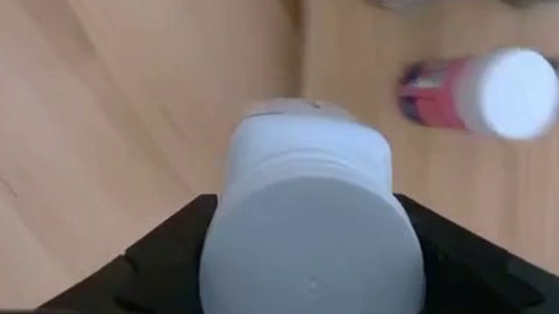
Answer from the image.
the depth at the surface at <91, 161>? Tell me briefly.
=> Estimated at 27.9cm.
the depth at the surface at <18, 300>? Tell me briefly.
=> Estimated at 28.1cm.
the depth at the surface at <423, 94>? Tell me briefly.
=> Estimated at 24.0cm.
the depth at the surface at <190, 268>? Tell me briefly.
=> Estimated at 7.6cm.
the depth at the surface at <47, 83>? Tell me briefly.
=> Estimated at 26.8cm.
